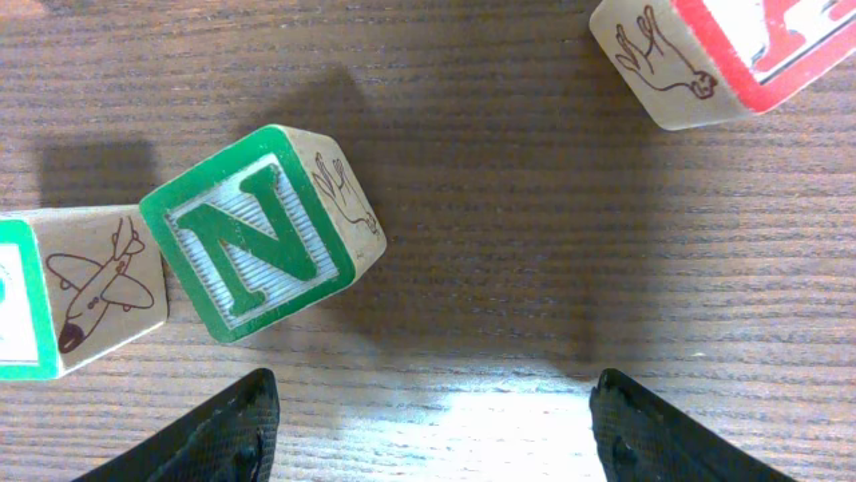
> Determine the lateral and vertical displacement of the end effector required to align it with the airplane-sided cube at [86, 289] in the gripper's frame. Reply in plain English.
66 mm left and 27 mm up should do it.
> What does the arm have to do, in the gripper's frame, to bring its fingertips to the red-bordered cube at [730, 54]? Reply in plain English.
Head 44 mm right, 69 mm up and 3 mm back.
